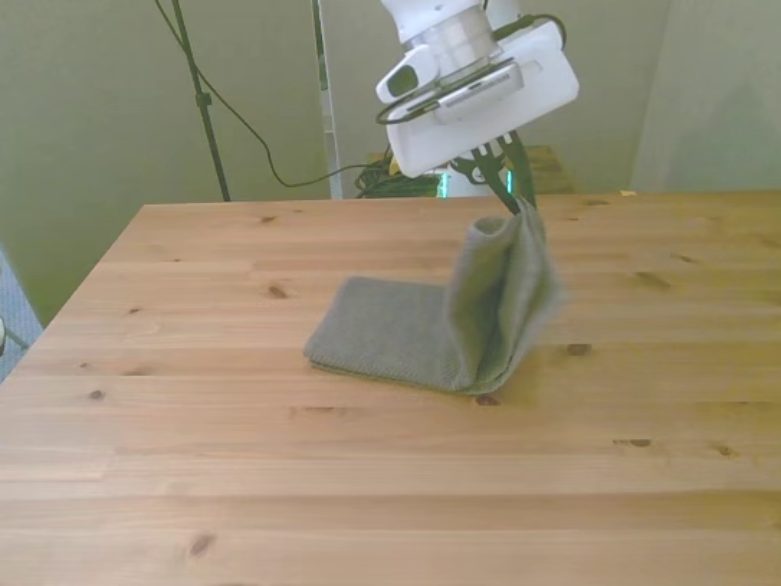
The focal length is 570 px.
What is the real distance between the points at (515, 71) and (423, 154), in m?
0.122
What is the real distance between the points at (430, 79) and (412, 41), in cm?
4.1
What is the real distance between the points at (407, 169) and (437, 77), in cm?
9.9
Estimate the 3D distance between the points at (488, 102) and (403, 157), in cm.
10.1
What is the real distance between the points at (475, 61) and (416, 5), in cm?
7.7
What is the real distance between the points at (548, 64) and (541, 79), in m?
0.016
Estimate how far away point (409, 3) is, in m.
0.528
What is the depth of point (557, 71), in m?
0.561
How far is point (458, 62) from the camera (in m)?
0.535
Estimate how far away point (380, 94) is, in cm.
55.6
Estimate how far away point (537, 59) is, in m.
0.558
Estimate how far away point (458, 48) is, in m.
0.531
